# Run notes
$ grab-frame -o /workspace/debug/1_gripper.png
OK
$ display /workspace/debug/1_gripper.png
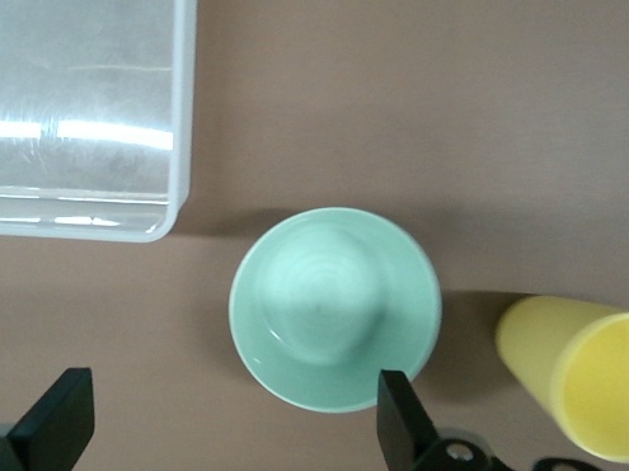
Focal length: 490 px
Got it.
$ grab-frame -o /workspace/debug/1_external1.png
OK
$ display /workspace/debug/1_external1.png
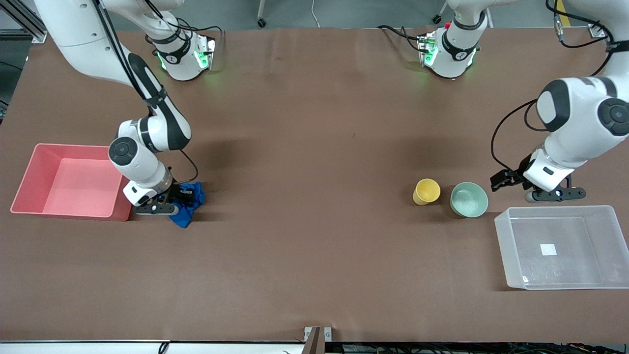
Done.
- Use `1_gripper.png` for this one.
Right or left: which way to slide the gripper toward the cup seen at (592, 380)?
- Right.
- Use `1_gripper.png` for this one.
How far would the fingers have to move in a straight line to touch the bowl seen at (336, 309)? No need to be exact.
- 7 inches.
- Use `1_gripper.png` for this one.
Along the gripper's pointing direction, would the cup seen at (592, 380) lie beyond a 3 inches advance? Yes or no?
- Yes.
